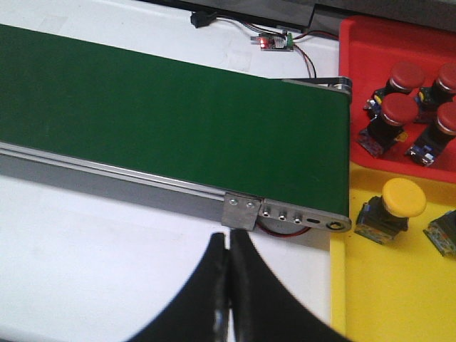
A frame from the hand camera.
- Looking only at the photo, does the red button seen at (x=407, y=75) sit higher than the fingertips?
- yes
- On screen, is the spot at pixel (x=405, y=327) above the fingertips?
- no
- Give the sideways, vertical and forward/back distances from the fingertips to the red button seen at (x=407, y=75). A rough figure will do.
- right 20 cm, up 2 cm, forward 30 cm
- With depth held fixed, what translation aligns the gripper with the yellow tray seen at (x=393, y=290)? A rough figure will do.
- right 16 cm, down 16 cm
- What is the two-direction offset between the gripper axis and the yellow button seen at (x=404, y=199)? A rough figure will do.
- right 15 cm, down 7 cm
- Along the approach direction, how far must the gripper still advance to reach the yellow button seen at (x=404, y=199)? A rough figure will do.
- 18 cm
